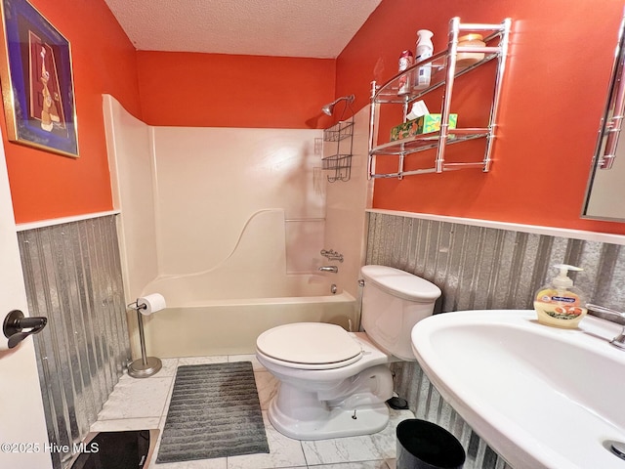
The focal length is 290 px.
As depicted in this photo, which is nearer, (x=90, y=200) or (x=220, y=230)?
(x=90, y=200)

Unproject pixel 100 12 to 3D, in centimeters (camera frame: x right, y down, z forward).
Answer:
(-121, -126, 163)

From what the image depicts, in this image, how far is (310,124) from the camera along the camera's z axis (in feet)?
8.45

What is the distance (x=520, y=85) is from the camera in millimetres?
913

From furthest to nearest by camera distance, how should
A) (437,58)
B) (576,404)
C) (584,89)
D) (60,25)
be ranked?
(60,25) > (437,58) > (584,89) > (576,404)

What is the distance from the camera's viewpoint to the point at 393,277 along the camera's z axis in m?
1.35

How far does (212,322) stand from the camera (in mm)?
1943

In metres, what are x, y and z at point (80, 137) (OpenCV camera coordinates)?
(-1.12, -0.47, 1.39)

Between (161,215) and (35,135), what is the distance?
1.45 meters

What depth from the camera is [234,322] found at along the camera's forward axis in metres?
1.96

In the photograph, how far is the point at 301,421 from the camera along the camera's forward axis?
1393 millimetres

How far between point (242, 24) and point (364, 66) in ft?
2.88

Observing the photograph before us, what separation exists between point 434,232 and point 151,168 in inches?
88.5

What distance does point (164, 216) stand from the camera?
2475 mm

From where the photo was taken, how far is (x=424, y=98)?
1366mm

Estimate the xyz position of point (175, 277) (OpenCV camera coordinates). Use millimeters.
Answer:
(-1139, 353, 2381)

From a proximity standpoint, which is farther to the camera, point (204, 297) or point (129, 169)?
point (204, 297)

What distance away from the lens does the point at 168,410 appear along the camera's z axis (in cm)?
151

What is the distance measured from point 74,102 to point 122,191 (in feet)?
1.92

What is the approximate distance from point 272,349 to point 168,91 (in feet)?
7.39

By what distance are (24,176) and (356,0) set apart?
1.88 meters

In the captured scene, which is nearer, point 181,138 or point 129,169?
point 129,169

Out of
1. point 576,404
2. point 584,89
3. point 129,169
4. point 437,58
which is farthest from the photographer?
point 129,169
